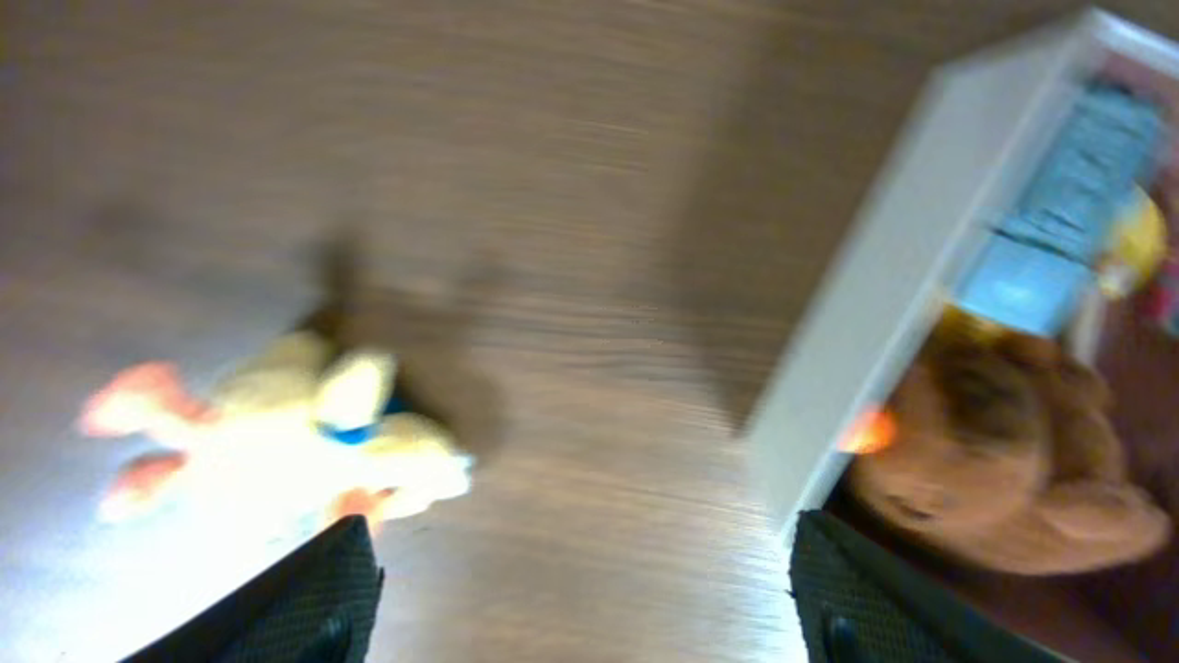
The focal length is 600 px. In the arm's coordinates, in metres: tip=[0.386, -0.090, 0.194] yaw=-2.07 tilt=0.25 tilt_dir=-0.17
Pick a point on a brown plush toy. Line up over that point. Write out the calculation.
Brown plush toy: pixel (997, 479)
Spot straight below the gripper: (623, 310)
Offset right in the picture: about 0.139 m
Offset up in the picture: about -0.045 m
Picture right, in the arm's axes = (cos(yaw), sin(yaw)) = (cos(-2.07), sin(-2.07)) = (-0.479, -0.878)
Picture up, in the arm's axes = (-sin(yaw), cos(yaw)) = (0.878, -0.479)
Move = offset right * picture right + offset up * picture up = 0.139 * (-0.479, -0.878) + (-0.045) * (0.878, -0.479) = (-0.106, -0.100) m
Goal = tip + move = (0.386, -0.090) + (-0.106, -0.100) = (0.280, -0.190) m
Length of the move = sqrt((-0.106)^2 + (-0.100)^2) = 0.146 m
Lined up before the move (within 0.02 m)? 0.146 >= 0.02, so no
